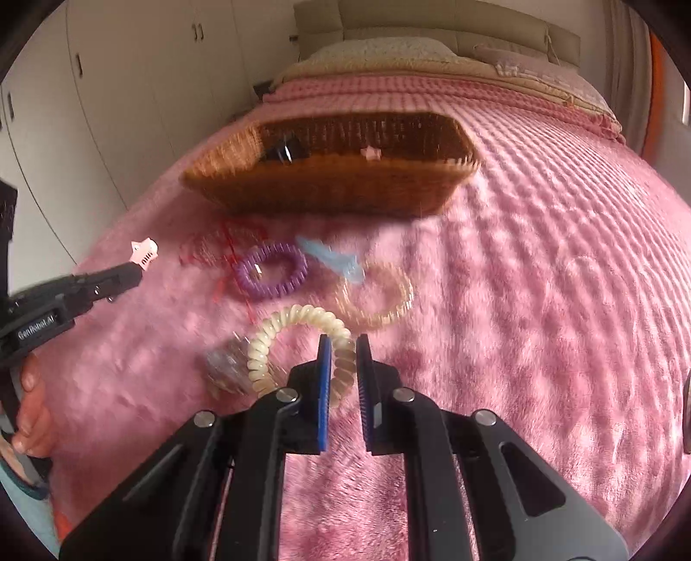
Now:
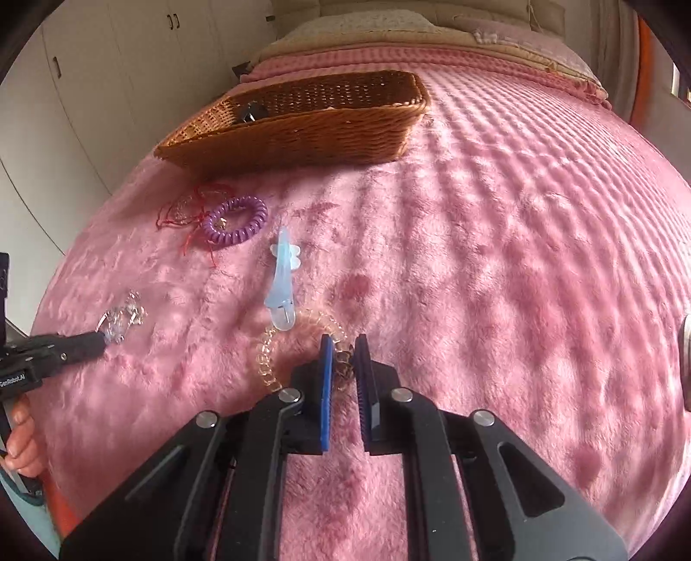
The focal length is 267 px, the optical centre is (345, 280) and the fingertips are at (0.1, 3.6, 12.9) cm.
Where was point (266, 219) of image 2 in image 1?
[307, 274]
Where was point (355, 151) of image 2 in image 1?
[399, 204]
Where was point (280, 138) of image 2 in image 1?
[321, 184]
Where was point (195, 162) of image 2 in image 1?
[226, 198]
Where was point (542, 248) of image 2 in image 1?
[574, 317]
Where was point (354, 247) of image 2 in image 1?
[404, 318]
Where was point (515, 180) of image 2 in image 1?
[550, 241]
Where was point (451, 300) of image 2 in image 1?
[496, 377]
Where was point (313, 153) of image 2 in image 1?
[355, 202]
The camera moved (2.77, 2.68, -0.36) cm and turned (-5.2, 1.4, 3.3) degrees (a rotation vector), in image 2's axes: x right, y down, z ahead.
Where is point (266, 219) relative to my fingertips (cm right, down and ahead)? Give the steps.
In image 1: (307, 274)
Lens distortion: too large to triangulate
Depth by eye ≈ 19.6 cm
Right of the camera ≈ -6.0 cm
Down from the camera ≈ -4.7 cm
From the fingertips = (right, down, depth) − fingertips = (-6.0, -4.7, 19.6) − (0.1, 3.6, 12.9) = (-6.1, -8.3, 6.7) cm
If I closed now, would that point be between the fingertips? no
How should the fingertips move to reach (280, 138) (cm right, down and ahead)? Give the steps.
In image 1: (321, 184)
Lens distortion: too large to triangulate
Depth by eye ≈ 19.8 cm
Right of the camera ≈ -5.4 cm
Down from the camera ≈ -12.0 cm
From the fingertips = (right, down, depth) − fingertips = (-5.4, -12.0, 19.8) − (0.1, 3.6, 12.9) = (-5.5, -15.6, 6.9) cm
If I closed now, would that point be between the fingertips? no
